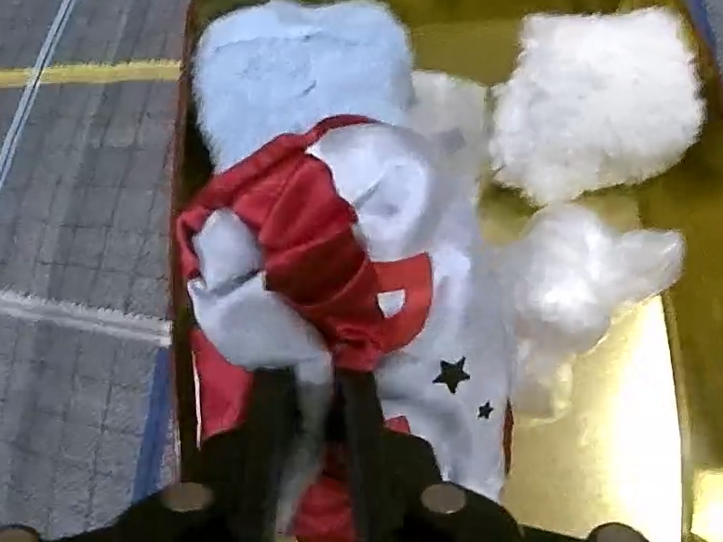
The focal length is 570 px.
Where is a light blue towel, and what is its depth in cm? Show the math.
Pixel: (276, 67)
Edges: (196, 97), (408, 46)
Span in the image = √((408 - 196)² + (97 - 46)²) = 218 px
Actual span ≈ 7.2 cm
Distance from the camera = focal length · actual span / span in the image = 570 · 7.2 / 218 = 18.8 cm
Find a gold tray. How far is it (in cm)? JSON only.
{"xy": [680, 437], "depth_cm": 15.6}
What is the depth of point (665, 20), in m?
0.15
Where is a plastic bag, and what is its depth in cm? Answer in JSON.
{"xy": [571, 273], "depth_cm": 14.6}
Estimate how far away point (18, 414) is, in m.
0.20
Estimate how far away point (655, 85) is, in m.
0.15
